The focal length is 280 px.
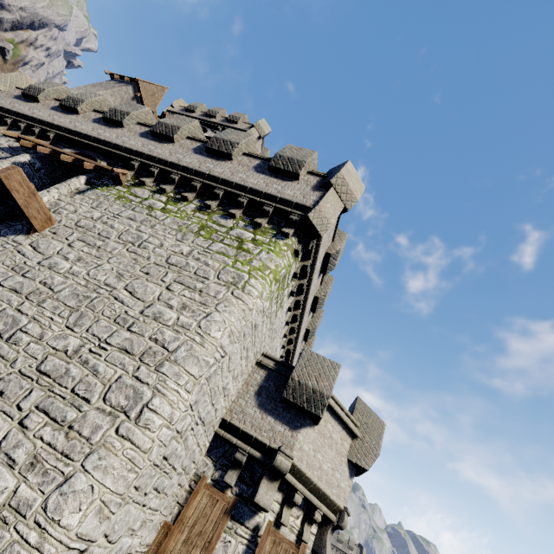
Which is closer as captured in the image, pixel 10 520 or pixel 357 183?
pixel 10 520

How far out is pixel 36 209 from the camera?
314 inches

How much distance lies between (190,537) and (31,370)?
557cm

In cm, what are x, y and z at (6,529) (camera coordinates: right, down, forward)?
(-381, 355, 390)

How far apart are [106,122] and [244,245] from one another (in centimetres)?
1082

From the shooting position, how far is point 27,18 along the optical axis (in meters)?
73.3

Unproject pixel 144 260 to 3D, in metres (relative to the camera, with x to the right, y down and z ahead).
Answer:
(-3.72, -0.47, 7.76)

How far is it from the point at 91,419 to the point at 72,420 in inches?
12.5

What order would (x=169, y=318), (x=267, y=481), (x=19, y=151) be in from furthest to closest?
(x=19, y=151) > (x=267, y=481) > (x=169, y=318)

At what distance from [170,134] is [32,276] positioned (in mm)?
8140

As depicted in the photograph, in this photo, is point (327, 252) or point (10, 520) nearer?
point (10, 520)

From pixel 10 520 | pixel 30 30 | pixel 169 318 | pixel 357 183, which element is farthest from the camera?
pixel 30 30

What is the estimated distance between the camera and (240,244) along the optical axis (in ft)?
27.9

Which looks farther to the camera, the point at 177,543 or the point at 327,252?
the point at 327,252

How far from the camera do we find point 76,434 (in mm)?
4742

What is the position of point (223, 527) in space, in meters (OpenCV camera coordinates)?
(-1.35, 6.38, 7.05)

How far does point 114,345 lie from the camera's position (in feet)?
19.4

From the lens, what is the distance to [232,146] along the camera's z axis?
11.4 metres

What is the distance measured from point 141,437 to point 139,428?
16cm

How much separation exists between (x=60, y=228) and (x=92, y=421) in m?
6.30

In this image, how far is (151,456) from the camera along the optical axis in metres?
5.06

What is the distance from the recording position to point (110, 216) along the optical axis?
9.02 m

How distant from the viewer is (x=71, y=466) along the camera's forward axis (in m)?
4.44
